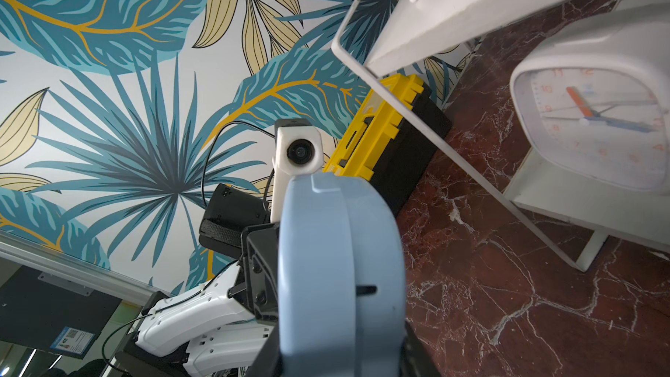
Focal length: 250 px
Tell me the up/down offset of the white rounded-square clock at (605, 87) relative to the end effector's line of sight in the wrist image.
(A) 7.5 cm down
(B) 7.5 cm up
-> (B)
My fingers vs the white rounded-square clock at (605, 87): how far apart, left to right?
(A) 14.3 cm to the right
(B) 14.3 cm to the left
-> (A)
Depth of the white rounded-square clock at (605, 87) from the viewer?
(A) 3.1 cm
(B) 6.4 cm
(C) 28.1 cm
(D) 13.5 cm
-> (D)
